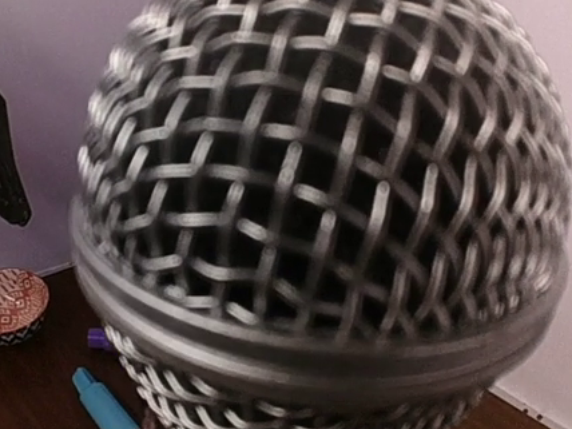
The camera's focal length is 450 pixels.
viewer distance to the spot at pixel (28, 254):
61.6 cm.
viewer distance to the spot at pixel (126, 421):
39.1 cm.
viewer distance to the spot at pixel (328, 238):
4.6 cm.
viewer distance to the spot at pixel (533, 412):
54.8 cm.
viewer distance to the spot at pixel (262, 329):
4.7 cm.
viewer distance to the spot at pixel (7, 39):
46.0 cm.
